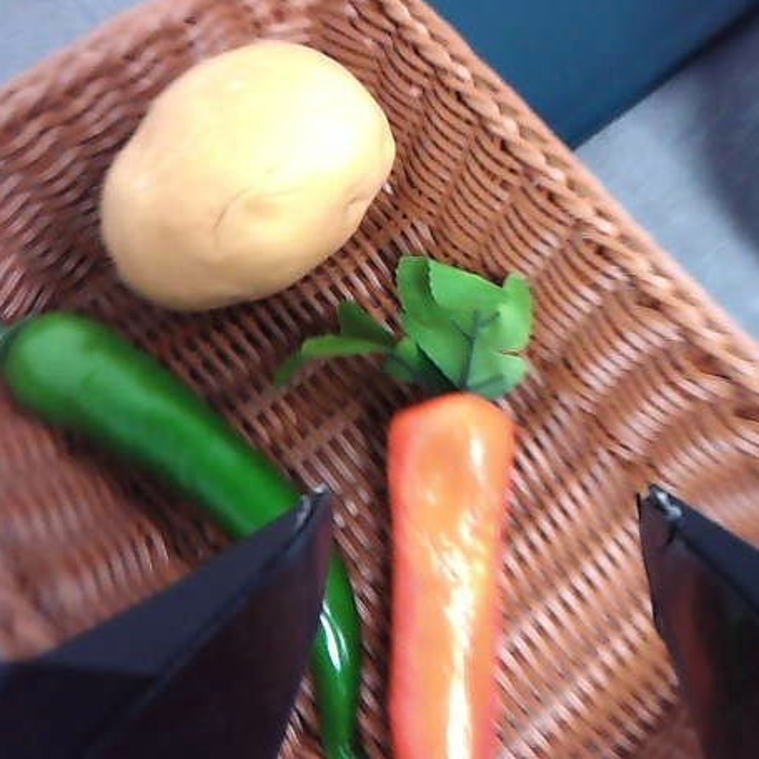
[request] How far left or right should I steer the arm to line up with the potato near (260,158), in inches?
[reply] Left 2.5 inches.
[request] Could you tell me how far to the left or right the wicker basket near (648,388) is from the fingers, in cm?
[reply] Right 4.9 centimetres.
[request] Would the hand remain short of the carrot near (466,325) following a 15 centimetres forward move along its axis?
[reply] No.
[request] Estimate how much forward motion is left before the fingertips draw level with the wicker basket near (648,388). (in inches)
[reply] Around 4.0 inches.
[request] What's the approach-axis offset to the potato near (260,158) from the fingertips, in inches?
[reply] Around 3.9 inches.
